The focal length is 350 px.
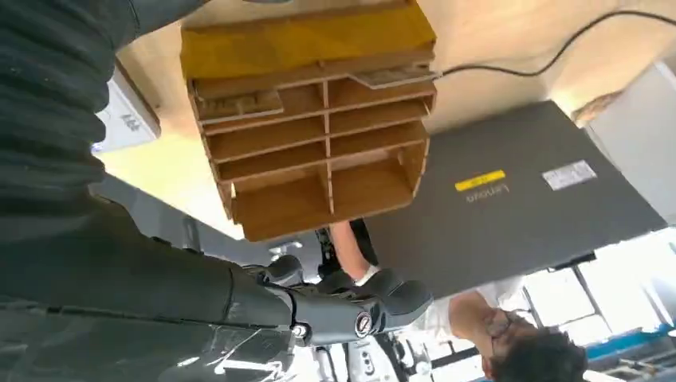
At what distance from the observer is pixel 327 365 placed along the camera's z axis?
2.380 m

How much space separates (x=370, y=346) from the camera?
88.51 inches
